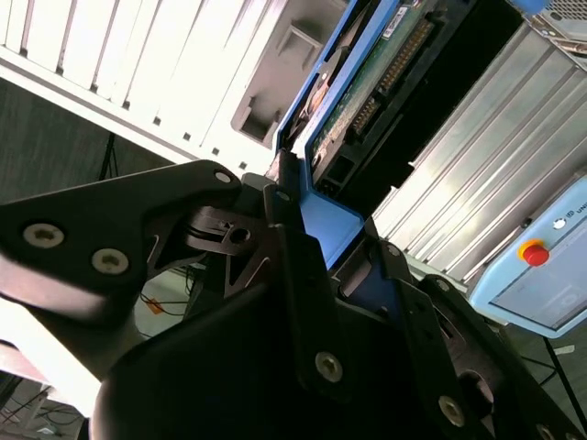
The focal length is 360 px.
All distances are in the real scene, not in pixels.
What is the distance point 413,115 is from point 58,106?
1424mm

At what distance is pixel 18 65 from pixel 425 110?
1.598 ft

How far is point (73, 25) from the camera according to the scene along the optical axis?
39.4cm

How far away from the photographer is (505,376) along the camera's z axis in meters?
0.095

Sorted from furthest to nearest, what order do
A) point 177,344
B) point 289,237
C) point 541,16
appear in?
point 541,16
point 289,237
point 177,344

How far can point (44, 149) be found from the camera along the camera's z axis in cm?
130.8

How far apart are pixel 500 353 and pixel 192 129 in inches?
16.82

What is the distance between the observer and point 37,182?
1381mm

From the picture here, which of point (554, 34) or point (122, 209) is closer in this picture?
point (122, 209)

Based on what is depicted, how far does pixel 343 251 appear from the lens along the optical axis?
0.143 metres

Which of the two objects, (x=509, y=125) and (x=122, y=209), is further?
(x=509, y=125)

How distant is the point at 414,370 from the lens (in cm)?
7.7

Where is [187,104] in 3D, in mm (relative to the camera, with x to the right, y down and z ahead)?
(-127, -137, 440)

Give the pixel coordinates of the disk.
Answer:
(367, 82)

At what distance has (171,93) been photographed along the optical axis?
433mm

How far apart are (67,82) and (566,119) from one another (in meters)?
0.607

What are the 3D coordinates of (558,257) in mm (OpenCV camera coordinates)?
(382, 57, 516)

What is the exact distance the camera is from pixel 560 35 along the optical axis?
0.357 m
